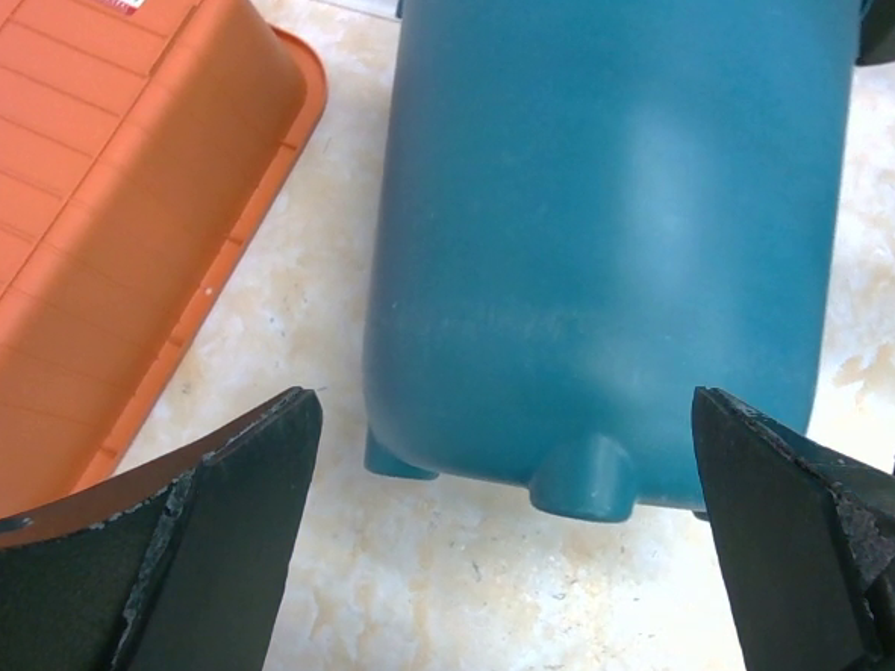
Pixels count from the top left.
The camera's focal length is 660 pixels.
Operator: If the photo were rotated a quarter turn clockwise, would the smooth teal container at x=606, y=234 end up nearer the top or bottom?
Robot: bottom
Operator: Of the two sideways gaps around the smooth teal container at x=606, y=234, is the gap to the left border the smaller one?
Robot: no
